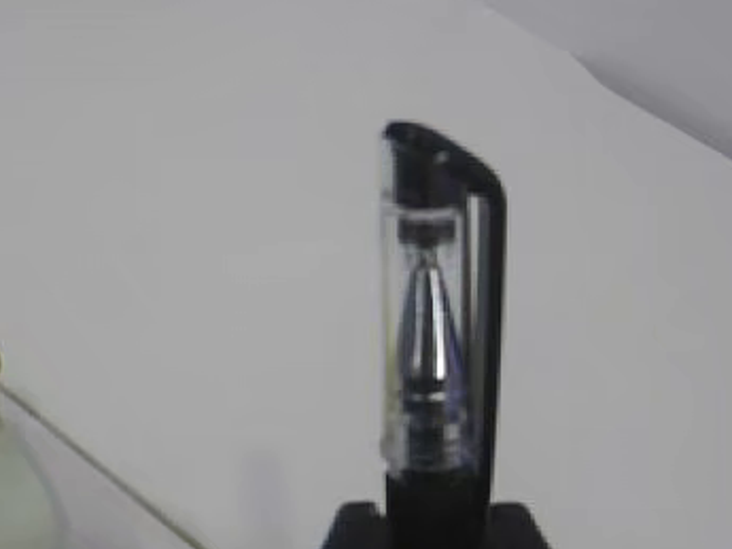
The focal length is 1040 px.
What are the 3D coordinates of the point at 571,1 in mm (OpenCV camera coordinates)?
(171, -227, 868)

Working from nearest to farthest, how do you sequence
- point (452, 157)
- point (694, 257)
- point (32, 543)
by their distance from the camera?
1. point (452, 157)
2. point (32, 543)
3. point (694, 257)

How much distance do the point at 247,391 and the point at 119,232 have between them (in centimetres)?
12.7

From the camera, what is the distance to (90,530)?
409 mm

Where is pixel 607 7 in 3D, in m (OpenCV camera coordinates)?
(0.197, -0.218, 0.849)

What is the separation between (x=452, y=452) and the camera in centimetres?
11.2

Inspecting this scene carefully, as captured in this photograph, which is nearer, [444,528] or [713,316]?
[444,528]

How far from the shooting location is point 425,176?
0.11 m

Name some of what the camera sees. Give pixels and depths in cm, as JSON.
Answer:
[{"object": "capped pen", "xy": [433, 422], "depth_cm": 11.2}]

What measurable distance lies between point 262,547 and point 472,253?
0.34m

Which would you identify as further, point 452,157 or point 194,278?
point 194,278

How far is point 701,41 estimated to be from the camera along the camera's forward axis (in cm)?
81.1

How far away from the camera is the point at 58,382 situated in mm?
466

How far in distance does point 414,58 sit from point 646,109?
8.02 inches

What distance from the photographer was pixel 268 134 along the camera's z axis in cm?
67.3

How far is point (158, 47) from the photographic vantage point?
2.376 feet

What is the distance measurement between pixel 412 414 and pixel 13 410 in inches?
14.64

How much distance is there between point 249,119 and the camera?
0.68 meters
